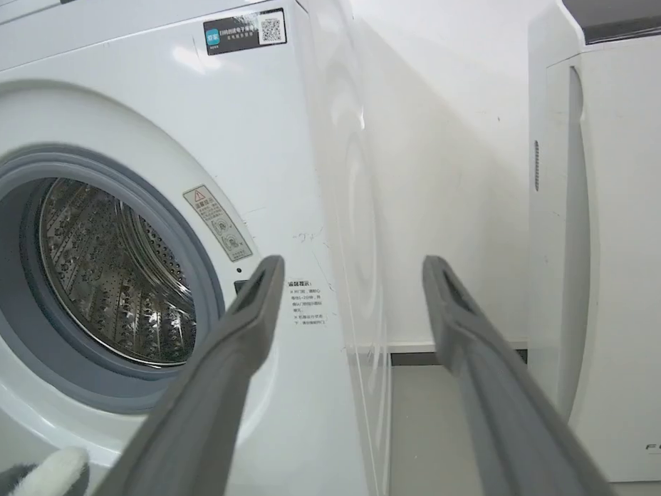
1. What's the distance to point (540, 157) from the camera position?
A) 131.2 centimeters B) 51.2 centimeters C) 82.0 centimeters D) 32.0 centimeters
B
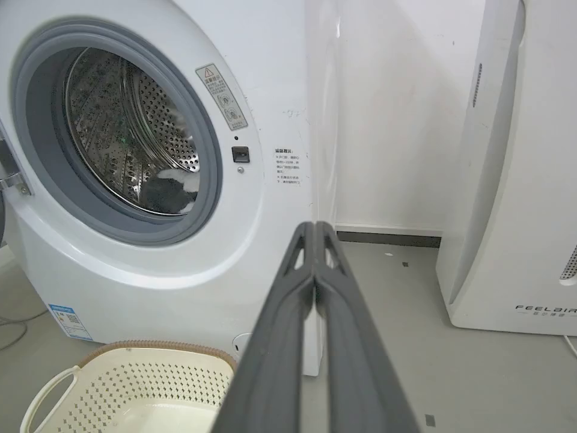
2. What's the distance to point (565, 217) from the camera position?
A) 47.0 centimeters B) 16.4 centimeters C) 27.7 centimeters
A
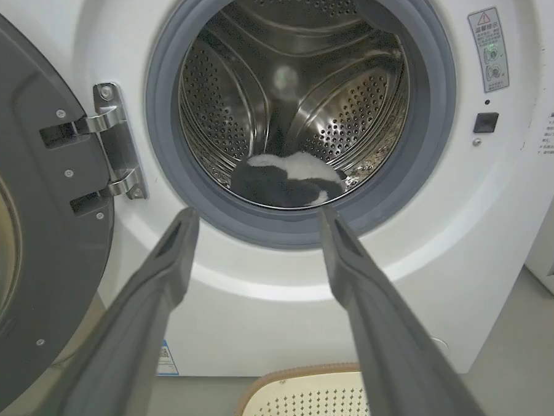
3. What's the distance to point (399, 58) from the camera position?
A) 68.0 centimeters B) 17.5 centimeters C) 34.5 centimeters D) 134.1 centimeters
C
